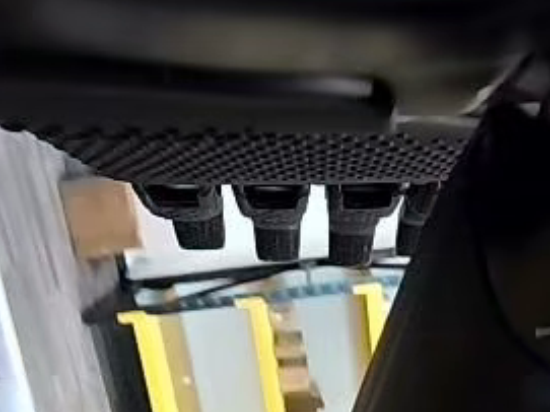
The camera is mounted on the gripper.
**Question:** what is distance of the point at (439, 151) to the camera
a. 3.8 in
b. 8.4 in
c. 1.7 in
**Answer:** a.

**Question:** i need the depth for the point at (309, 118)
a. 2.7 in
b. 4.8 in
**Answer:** a.

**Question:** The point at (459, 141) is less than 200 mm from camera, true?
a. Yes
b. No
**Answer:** a.

